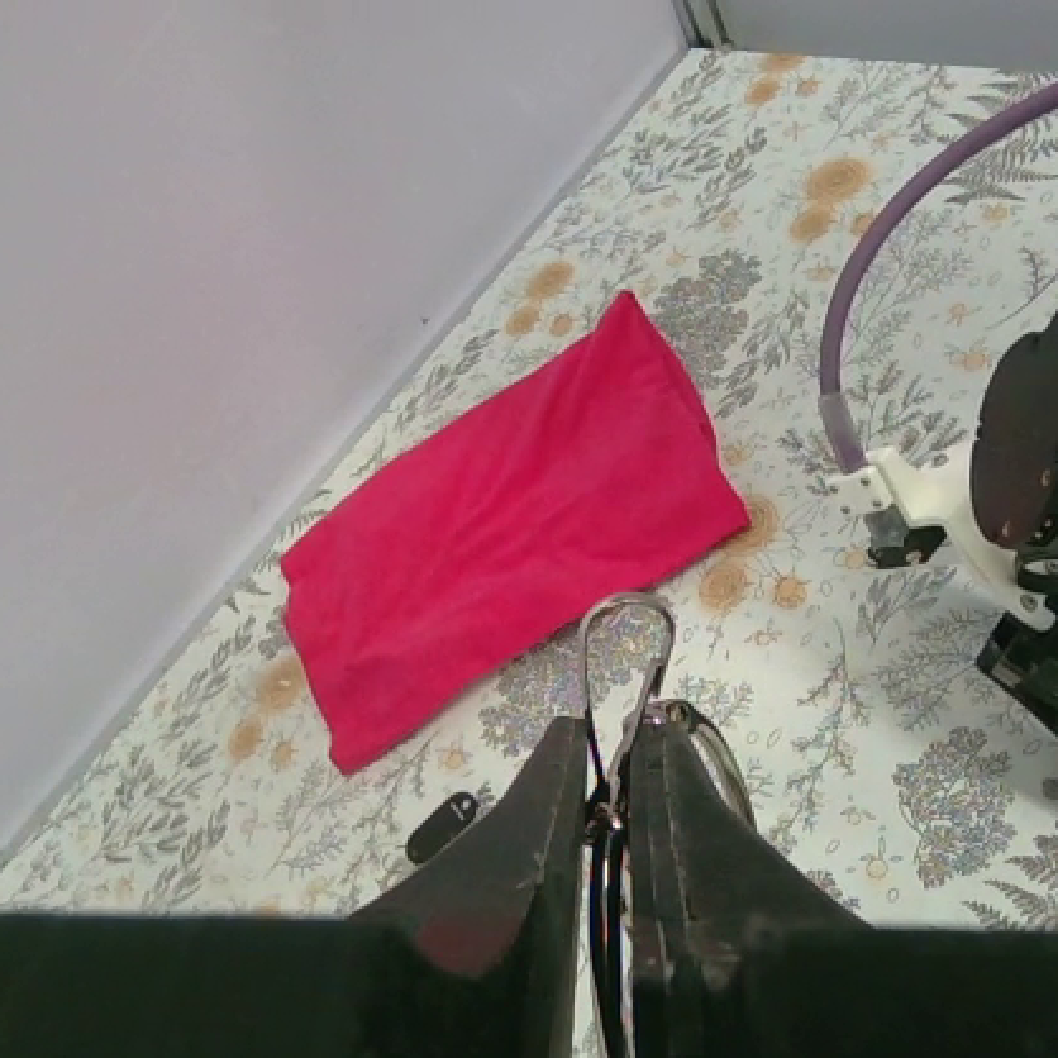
The longest visible dimension of the magenta cloth at pixel (570,492) is 29.9 cm.
